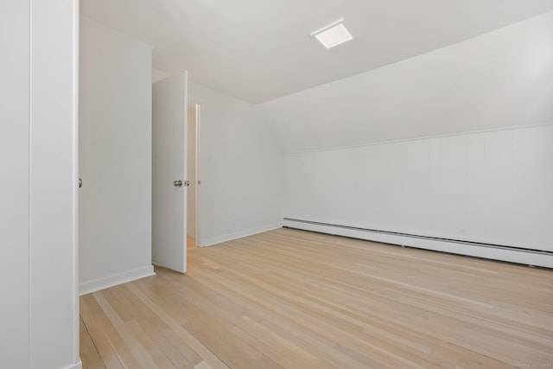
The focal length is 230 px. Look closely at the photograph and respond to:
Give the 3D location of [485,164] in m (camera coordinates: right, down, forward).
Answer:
(2.65, -0.25, 2.88)

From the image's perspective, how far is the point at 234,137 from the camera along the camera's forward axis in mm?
3875

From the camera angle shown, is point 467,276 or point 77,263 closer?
point 77,263

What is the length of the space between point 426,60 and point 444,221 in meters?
2.11

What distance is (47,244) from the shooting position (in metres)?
1.04

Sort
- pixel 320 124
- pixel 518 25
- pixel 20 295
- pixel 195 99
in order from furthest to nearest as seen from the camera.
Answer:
pixel 320 124 → pixel 195 99 → pixel 518 25 → pixel 20 295

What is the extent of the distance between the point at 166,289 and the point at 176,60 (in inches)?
97.2

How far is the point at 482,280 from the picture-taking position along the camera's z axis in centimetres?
222

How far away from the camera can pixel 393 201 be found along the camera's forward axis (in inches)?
141

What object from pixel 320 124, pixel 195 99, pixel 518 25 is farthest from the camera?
pixel 320 124

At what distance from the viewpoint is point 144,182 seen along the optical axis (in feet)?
7.58

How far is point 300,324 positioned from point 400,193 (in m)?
2.78

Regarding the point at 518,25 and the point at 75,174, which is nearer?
the point at 75,174

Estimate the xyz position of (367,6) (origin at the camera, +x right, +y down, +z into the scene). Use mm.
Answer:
(711, -1389, 1771)

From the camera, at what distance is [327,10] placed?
183 centimetres

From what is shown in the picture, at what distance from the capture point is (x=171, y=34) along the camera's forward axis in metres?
2.15

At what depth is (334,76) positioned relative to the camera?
3.01 m

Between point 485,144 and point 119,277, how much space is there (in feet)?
14.5

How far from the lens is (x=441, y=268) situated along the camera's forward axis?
8.37 ft

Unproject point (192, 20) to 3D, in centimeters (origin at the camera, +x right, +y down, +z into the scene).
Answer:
(-73, -142, 196)

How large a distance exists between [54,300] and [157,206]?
162 centimetres

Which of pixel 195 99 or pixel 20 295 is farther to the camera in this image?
pixel 195 99

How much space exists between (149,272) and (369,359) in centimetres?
212
